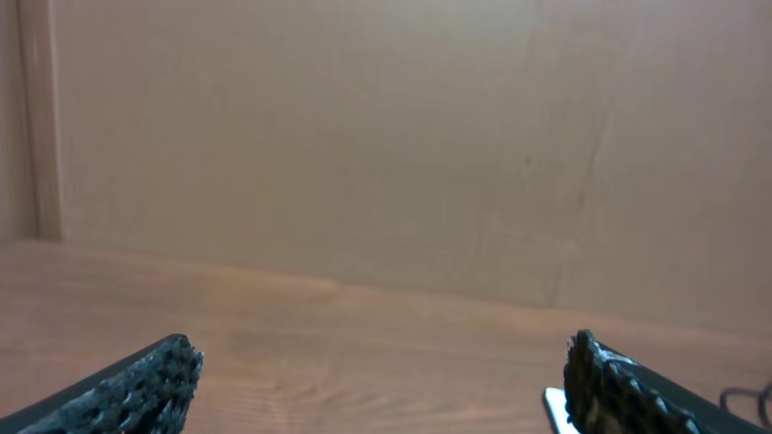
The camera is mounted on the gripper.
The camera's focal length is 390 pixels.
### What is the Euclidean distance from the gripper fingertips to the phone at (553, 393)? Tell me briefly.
The distance separating the phone at (553, 393) from the fingertips is 42 cm.

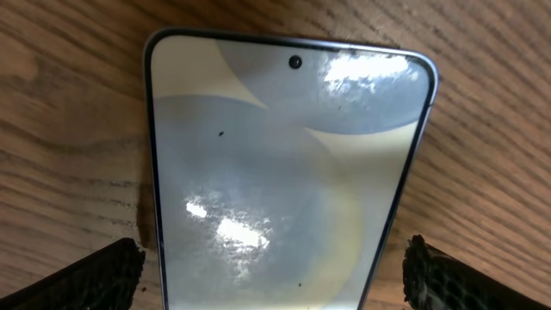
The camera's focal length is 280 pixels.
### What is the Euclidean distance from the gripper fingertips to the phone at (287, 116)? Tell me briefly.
The distance separating the phone at (287, 116) from the fingertips is 5 cm.

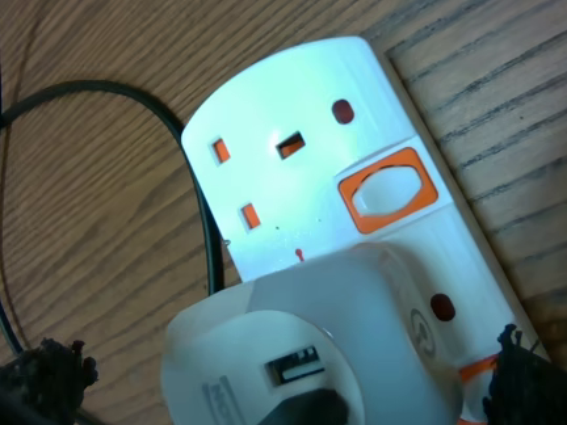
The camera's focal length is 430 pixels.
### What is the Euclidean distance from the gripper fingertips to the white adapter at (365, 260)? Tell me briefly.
The distance separating the white adapter at (365, 260) from the fingertips is 3 cm.

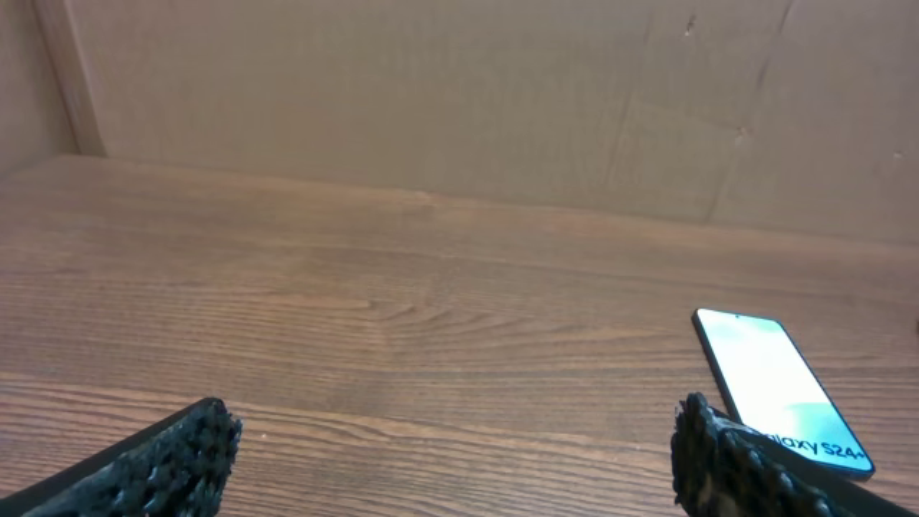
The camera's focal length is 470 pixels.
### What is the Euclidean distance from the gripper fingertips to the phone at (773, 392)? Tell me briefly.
The distance separating the phone at (773, 392) from the fingertips is 34 cm.

